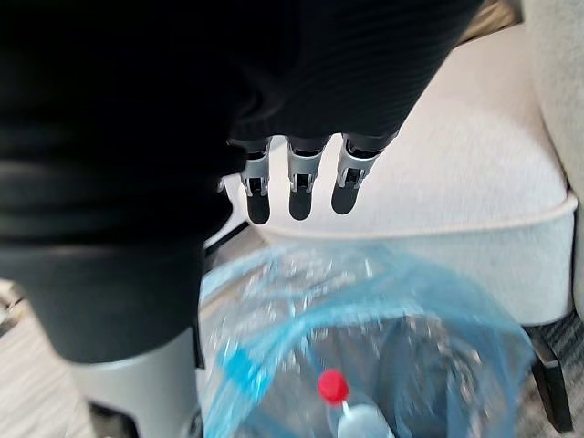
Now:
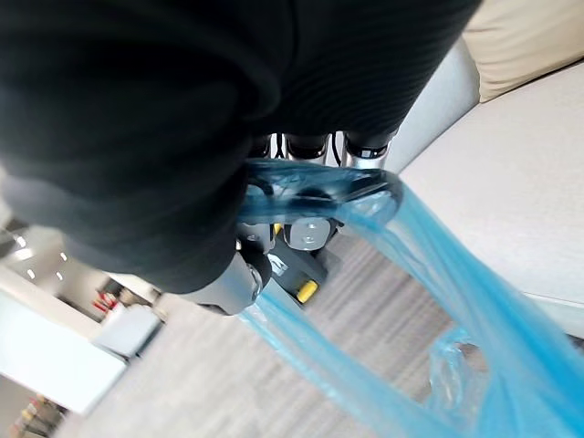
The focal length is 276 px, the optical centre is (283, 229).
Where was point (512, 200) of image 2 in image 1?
hidden
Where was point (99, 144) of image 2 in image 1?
on the gripper
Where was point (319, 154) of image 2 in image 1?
on the gripper
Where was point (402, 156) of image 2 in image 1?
hidden
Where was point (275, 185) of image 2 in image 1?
moved
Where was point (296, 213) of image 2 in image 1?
moved
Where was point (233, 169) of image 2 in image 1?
on the gripper
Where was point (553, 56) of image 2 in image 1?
hidden
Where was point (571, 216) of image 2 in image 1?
hidden
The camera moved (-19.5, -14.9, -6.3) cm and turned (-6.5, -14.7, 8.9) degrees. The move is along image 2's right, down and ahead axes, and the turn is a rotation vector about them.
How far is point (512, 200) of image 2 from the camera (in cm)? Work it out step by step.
Match in image 1: hidden, so can't triangulate
Depth ≈ 37.7 cm
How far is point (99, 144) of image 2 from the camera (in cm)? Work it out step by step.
Match in image 1: it moves with the camera, so can't triangulate
Depth ≈ 4.2 cm
